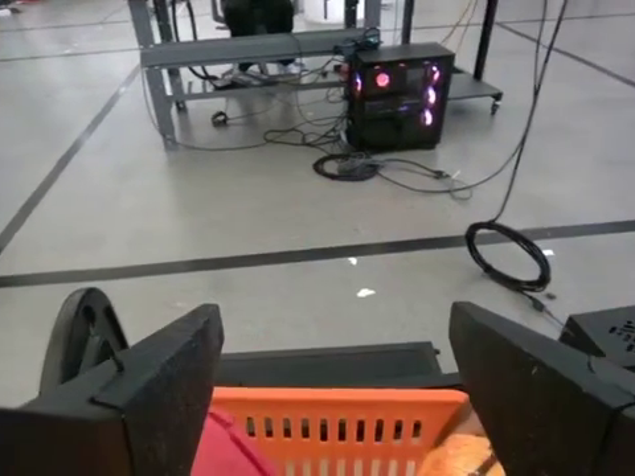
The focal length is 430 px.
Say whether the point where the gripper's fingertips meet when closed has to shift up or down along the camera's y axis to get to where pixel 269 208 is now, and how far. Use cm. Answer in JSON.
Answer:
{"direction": "up", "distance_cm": 15.1}

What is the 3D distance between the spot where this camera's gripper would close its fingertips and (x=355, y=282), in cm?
140.3

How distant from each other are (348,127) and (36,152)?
5.965 ft

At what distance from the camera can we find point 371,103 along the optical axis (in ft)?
6.99

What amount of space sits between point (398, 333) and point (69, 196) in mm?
1691

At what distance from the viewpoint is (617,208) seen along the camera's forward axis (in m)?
1.81

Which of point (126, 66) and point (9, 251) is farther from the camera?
point (126, 66)

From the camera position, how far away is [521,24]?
14.238 feet

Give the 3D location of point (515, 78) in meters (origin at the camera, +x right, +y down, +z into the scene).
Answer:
(1.396, -1.127, 3.105)

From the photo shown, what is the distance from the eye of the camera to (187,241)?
5.608 ft

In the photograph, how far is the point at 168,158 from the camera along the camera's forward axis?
7.588ft

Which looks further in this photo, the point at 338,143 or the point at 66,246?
the point at 338,143

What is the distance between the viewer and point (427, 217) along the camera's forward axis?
1.80 m

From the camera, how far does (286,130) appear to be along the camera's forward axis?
8.392 feet

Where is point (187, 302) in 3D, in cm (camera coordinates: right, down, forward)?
(-44.7, 22.0, 144.2)

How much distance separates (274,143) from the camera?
95.08 inches

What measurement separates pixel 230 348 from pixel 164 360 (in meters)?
1.27

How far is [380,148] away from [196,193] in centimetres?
97.4

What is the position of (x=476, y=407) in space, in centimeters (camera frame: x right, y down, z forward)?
(3.5, 3.7, 9.5)

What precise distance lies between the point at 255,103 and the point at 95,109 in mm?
1139

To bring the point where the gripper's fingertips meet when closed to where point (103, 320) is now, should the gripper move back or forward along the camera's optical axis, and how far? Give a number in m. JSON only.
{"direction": "forward", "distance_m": 0.114}

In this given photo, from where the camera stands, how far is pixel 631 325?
59.3cm

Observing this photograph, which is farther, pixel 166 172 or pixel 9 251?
pixel 166 172

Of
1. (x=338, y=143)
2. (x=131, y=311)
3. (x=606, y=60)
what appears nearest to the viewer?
(x=131, y=311)

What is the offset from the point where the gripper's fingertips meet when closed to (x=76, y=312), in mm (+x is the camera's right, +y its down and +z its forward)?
(-119, 15, 86)

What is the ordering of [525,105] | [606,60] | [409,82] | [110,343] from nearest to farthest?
[110,343] < [409,82] < [525,105] < [606,60]
